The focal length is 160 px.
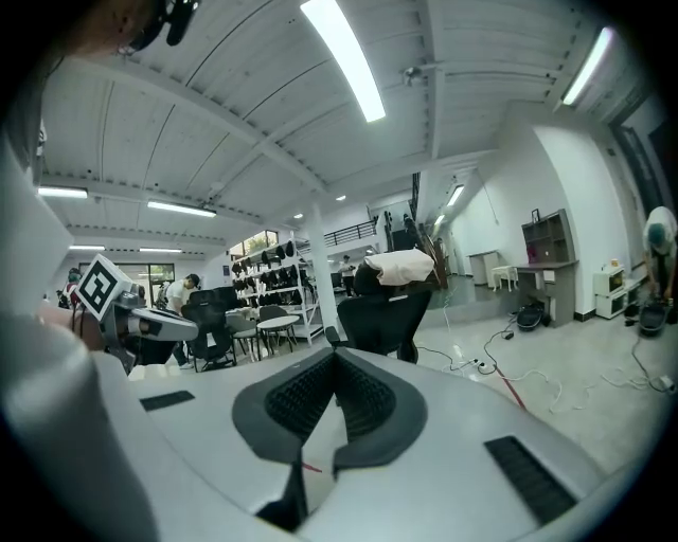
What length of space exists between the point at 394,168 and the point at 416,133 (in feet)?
2.331

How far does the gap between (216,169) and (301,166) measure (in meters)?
1.325

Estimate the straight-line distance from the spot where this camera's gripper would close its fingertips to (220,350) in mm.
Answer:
2243

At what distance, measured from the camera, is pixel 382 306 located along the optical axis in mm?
788

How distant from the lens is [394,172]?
247.4 centimetres

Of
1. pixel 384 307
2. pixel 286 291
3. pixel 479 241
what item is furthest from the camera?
pixel 479 241

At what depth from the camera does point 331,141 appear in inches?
74.81

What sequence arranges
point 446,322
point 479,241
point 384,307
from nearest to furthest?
point 384,307, point 446,322, point 479,241

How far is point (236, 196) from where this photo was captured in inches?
105.12

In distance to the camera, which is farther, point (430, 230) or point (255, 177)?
point (430, 230)

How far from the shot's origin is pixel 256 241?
18.151ft

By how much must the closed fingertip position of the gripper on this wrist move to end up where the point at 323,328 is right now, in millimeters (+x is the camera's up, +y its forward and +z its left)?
(-1140, 2947, 293)

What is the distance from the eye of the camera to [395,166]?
2.454 meters

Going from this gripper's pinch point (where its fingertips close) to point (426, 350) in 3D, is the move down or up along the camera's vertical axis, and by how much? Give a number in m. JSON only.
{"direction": "down", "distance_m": 0.955}

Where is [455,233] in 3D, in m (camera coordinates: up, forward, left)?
(1.181, 4.612, -3.888)

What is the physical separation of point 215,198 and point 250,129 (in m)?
1.814

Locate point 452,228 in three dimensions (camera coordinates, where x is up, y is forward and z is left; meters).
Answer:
(1.368, 4.650, -3.846)

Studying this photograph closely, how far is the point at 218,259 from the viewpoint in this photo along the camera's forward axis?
5.325 meters

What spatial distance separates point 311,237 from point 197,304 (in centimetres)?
226.5

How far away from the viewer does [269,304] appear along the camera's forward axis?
304.4cm

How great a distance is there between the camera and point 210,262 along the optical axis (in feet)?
16.819

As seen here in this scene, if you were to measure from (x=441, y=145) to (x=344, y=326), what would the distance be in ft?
10.237

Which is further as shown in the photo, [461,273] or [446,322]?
[461,273]

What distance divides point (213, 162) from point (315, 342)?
3302mm

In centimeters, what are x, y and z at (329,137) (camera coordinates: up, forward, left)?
(179.7, 182.1, 12.0)

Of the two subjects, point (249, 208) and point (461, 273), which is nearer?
point (249, 208)

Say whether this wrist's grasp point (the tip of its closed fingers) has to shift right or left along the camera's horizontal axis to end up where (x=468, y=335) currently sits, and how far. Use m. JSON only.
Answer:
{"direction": "right", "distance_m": 1.758}
